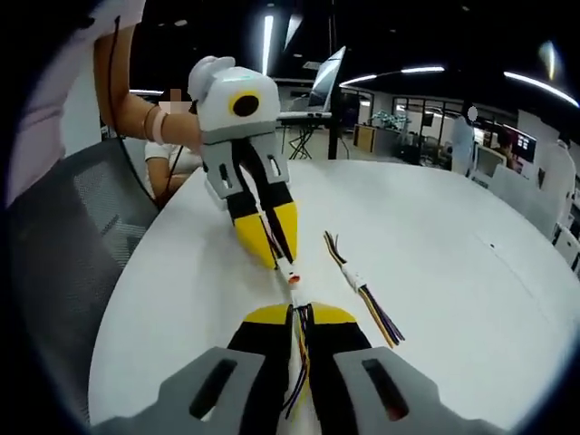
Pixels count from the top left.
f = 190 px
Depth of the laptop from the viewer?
571 mm.
